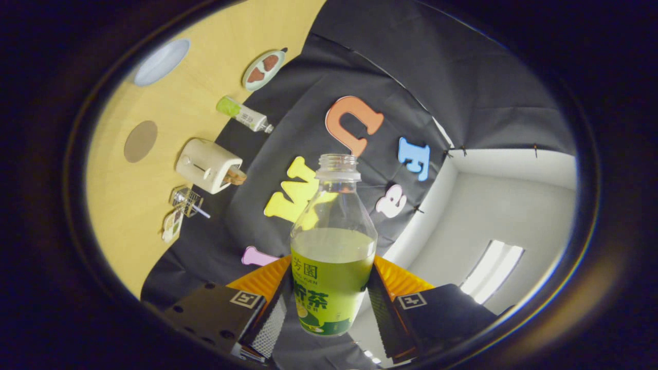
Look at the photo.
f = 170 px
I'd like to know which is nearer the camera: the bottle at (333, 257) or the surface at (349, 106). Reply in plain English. In the depth comparison of the bottle at (333, 257) and the surface at (349, 106), the closer one is the bottle at (333, 257).
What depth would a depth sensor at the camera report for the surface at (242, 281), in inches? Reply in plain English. The range from the camera to the surface at (242, 281) is 3.1 inches.
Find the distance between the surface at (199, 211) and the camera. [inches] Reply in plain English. The surface at (199, 211) is at a depth of 24.1 inches.
